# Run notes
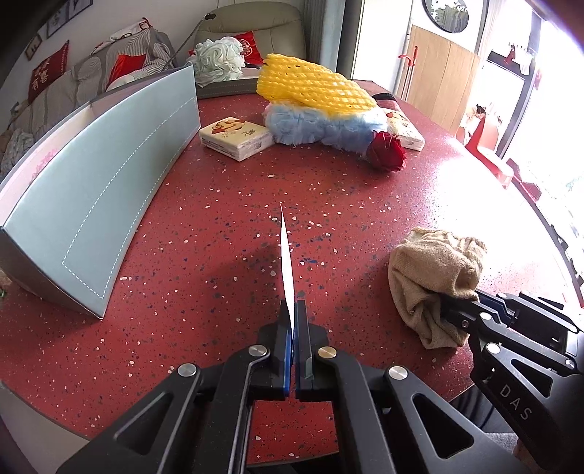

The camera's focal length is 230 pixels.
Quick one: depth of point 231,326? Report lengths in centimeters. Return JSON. {"value_cm": 12.0}
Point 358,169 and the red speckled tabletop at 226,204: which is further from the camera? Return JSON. {"value": "point 358,169"}
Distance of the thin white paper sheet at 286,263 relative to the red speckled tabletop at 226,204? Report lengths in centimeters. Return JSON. {"value_cm": 9.2}
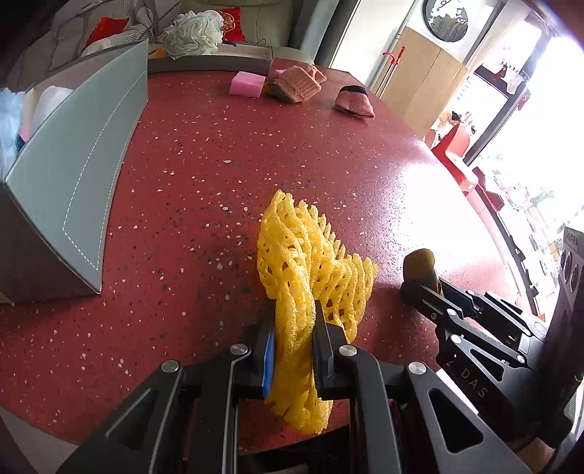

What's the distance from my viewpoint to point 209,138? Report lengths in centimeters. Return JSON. {"value_cm": 19.5}
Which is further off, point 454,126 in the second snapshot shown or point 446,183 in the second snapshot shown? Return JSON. {"value": "point 454,126 in the second snapshot shown"}
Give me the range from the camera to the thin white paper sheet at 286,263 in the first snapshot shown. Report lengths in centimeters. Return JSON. {"value_cm": 11.5}
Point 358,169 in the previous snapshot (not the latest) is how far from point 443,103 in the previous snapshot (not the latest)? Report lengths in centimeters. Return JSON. {"value_cm": 176.2}
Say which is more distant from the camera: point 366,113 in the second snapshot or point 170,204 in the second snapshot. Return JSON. {"value": "point 366,113 in the second snapshot"}
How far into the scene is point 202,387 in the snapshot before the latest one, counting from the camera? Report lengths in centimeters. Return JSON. {"value_cm": 6.2}
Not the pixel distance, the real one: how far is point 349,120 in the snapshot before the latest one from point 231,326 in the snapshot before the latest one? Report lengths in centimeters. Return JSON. {"value_cm": 21.7}
